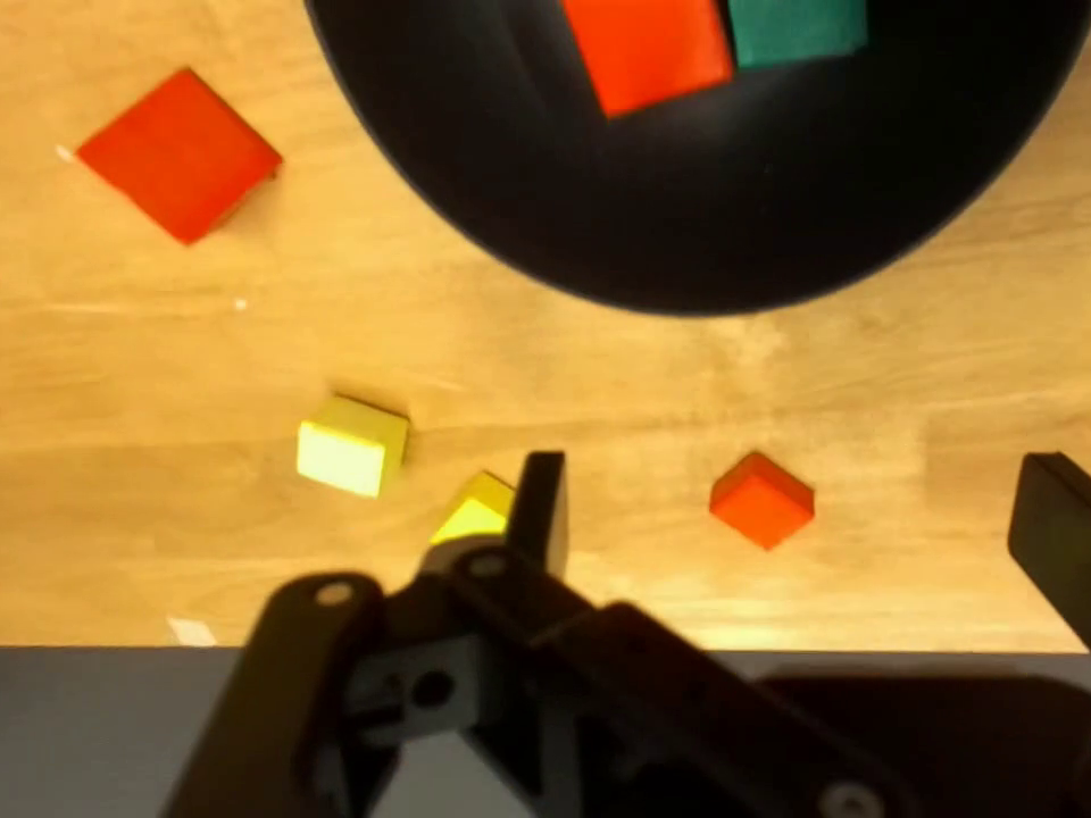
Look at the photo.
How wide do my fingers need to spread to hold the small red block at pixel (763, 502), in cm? 3.8 cm.
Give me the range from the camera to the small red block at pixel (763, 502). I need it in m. 0.326 m.
